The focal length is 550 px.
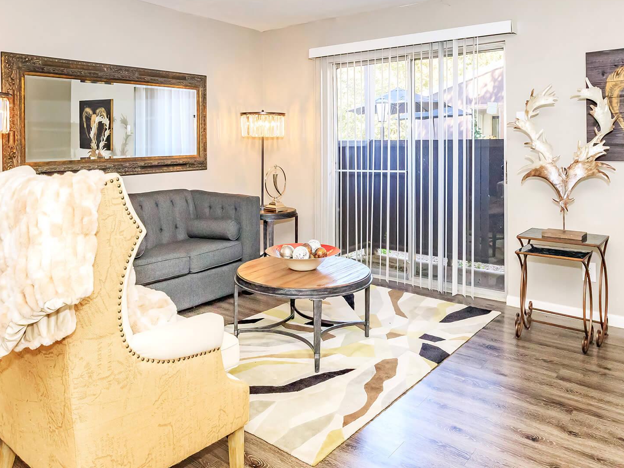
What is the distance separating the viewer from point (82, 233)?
159cm

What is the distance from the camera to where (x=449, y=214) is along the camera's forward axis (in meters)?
4.65

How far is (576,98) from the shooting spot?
3856 mm

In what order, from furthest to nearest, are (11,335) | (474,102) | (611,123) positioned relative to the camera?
1. (474,102)
2. (611,123)
3. (11,335)

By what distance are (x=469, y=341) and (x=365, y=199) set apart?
6.32 feet

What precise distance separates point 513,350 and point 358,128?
250 centimetres

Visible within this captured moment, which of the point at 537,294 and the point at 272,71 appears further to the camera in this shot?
the point at 272,71

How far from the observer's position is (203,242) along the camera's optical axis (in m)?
4.51

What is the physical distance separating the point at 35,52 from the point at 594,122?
406cm

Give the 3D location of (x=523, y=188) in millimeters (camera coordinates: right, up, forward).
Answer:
(1649, 360, 4226)

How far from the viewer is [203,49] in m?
5.13

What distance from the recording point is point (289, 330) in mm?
3792

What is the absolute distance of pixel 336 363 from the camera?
328 centimetres

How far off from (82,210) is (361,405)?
1.77 meters

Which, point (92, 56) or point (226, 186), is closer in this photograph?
point (92, 56)

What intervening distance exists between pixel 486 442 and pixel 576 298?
2.06m

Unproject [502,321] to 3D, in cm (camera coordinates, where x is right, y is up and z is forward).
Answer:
(139, -63, 404)

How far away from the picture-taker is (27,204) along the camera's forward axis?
5.20 feet

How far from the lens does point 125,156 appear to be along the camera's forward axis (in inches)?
182

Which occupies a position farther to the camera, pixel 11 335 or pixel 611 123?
pixel 611 123

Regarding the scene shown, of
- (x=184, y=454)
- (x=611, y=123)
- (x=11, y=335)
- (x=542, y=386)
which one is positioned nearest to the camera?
(x=11, y=335)

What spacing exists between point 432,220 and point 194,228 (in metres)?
2.04

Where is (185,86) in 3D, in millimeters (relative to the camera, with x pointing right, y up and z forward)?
(-1158, 1361, 4978)
